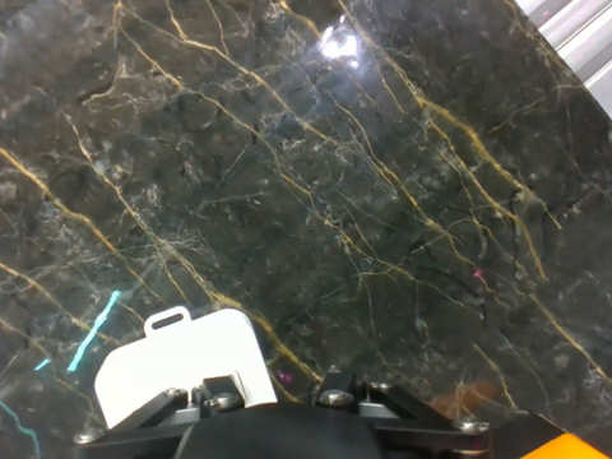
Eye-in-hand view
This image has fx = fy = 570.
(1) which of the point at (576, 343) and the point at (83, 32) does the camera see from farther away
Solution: point at (576, 343)
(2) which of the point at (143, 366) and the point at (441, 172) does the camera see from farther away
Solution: point at (441, 172)
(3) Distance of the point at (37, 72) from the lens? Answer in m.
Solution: 0.27
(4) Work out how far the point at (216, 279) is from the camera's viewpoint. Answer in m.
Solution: 0.29
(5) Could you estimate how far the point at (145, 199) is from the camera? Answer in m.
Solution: 0.28
